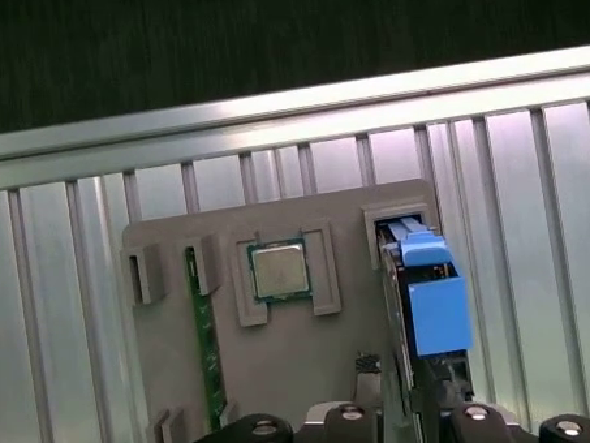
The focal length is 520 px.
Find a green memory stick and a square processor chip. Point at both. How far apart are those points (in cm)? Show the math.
Green memory stick: pixel (206, 332), depth ≈ 31.5 cm
Square processor chip: pixel (278, 269), depth ≈ 32.2 cm
Difference in the image plane ≈ 5.8 cm
Depth difference = 32.2 − 31.5 = 0.7 cm
Straight-line distance = √(difference in the image plane² + depth difference²) = √(5.8² + 0.7²) = 5.8 cm
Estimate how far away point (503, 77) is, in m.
0.347
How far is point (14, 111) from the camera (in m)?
1.159
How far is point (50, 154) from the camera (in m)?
0.344
